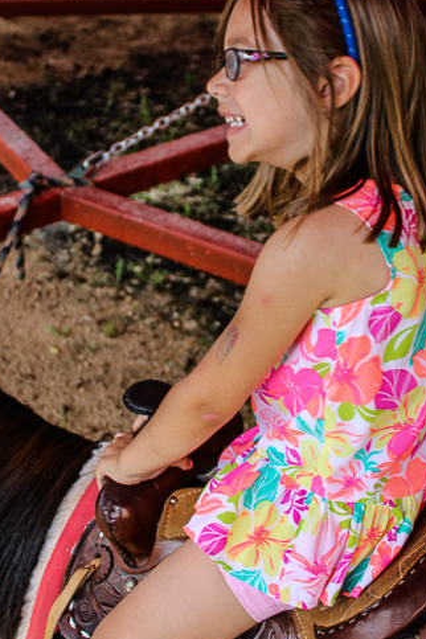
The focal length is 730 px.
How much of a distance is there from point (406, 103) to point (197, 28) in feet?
19.9

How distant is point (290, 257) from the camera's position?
92 centimetres

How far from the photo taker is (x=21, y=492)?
4.05ft

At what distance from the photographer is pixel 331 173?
0.99 m

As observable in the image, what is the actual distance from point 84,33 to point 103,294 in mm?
3682

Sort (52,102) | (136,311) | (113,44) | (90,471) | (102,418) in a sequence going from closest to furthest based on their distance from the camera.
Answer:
(90,471) < (102,418) < (136,311) < (52,102) < (113,44)

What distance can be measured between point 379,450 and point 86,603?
51 cm

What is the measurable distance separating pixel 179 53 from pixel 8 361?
385 centimetres

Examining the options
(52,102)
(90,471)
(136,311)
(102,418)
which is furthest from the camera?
(52,102)

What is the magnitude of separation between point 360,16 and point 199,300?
243cm

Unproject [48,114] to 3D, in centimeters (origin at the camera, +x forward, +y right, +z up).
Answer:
(464, -106, 132)

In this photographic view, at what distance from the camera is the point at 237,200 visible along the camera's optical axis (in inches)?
52.8

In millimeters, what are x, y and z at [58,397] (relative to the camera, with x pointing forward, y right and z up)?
(2777, -585, -295)

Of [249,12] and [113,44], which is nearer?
[249,12]

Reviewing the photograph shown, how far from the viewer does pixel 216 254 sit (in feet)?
5.53

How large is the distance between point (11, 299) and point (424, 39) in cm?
253

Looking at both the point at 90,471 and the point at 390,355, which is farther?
the point at 90,471

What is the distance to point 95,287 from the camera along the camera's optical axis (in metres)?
3.36

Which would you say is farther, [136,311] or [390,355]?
[136,311]

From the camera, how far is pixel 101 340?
3.06m

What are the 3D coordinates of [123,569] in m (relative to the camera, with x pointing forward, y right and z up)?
(1.13, -0.14, -0.38)

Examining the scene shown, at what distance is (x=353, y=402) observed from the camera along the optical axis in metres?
0.96

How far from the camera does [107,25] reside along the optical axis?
21.0 ft
